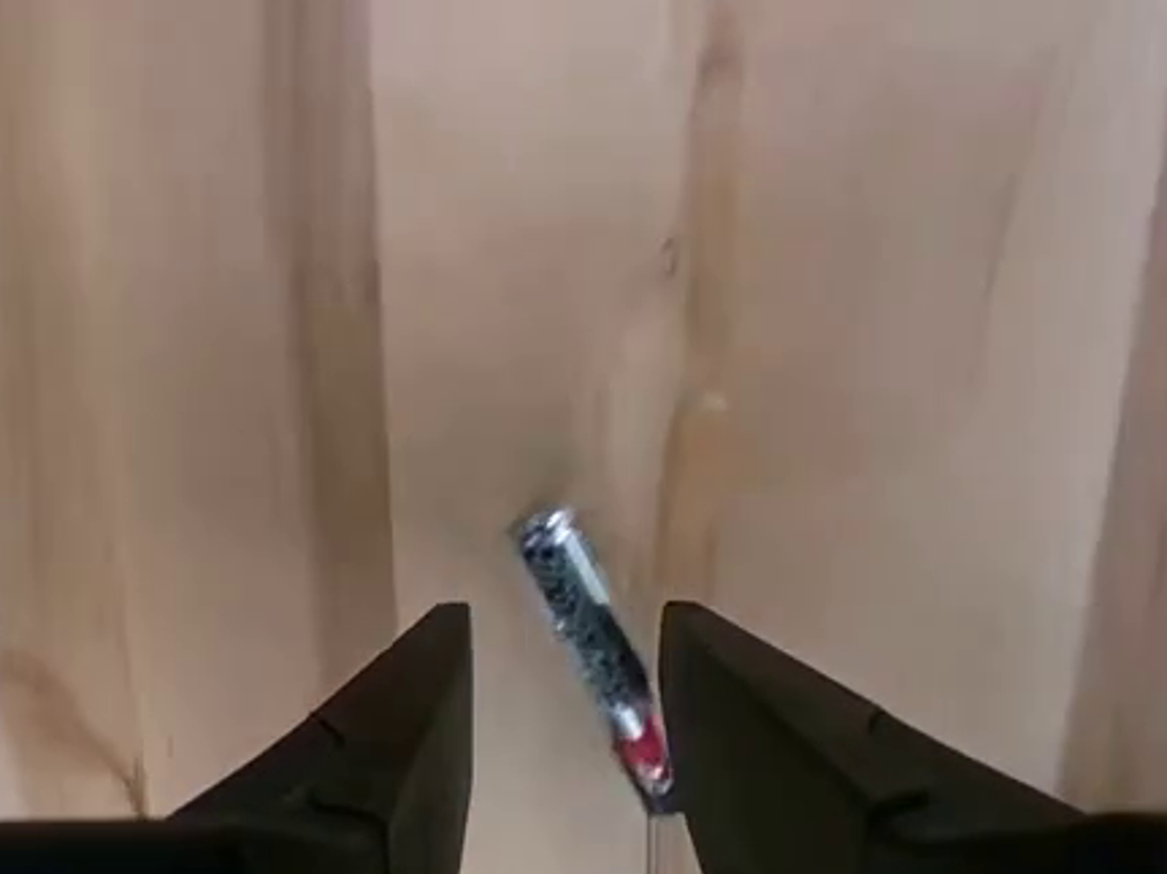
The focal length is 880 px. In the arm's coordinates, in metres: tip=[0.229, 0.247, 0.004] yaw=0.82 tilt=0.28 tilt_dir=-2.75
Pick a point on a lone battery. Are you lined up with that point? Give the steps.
Lone battery: at (588, 650)
Spot straight below the gripper: (591, 618)
Offset right in the picture ≈ 0.000 m
Offset up in the picture ≈ -0.006 m
Picture right, in the arm's axes = (cos(yaw), sin(yaw)) = (cos(0.82), sin(0.82)) = (0.682, 0.731)
Picture up, in the arm's axes = (-sin(yaw), cos(yaw)) = (-0.731, 0.682)
Move = offset right × picture right + offset up × picture up = 0.000 × (0.682, 0.731) + (-0.006) × (-0.731, 0.682) = (0.004, -0.004) m
Goal = tip + move = (0.229, 0.247) + (0.004, -0.004) = (0.233, 0.243) m
Length of the move = √(0.004² + (-0.004)²) = 0.006 m
Lined up (within 0.02 m)? 0.006 < 0.02, so yes
